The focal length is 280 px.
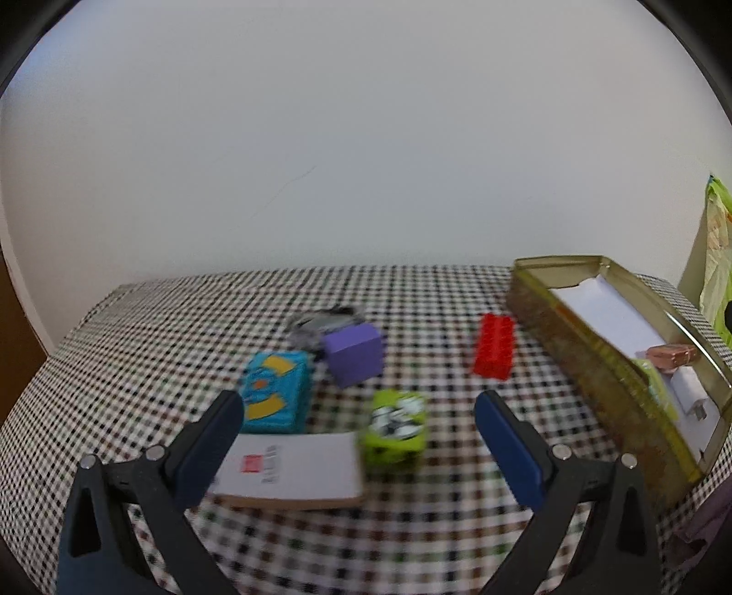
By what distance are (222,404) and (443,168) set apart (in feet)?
1.105

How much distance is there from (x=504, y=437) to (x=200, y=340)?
0.918ft

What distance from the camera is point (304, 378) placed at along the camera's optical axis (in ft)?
0.596

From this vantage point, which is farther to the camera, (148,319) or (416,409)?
(148,319)

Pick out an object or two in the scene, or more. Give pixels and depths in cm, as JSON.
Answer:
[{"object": "purple cube", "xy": [353, 353], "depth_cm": 19.0}, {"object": "green cube", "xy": [395, 425], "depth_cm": 13.9}, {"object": "white notepad", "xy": [293, 469], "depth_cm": 12.1}, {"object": "red brick", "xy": [494, 346], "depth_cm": 20.2}, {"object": "blue patterned box", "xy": [274, 395], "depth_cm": 15.8}, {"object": "gold tin", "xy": [549, 316], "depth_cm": 20.5}]

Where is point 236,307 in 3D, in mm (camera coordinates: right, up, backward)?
(-146, 5, -308)

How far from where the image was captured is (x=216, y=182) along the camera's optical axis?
0.327 meters

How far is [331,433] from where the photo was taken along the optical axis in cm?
17.0

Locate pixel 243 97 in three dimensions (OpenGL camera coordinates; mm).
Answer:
(-151, 275, -260)

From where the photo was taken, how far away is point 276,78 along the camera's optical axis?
0.812ft

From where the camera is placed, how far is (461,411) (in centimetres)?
17.7

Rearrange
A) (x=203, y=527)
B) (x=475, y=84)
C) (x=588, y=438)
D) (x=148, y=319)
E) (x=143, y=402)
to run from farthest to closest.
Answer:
1. (x=148, y=319)
2. (x=475, y=84)
3. (x=143, y=402)
4. (x=588, y=438)
5. (x=203, y=527)

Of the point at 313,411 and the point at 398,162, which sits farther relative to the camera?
the point at 398,162

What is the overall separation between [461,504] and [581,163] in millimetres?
431

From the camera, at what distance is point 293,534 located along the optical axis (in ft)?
0.366

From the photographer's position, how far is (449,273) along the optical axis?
13.74 inches

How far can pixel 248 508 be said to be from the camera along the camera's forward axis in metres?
0.122

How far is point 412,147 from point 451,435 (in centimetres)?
30.7
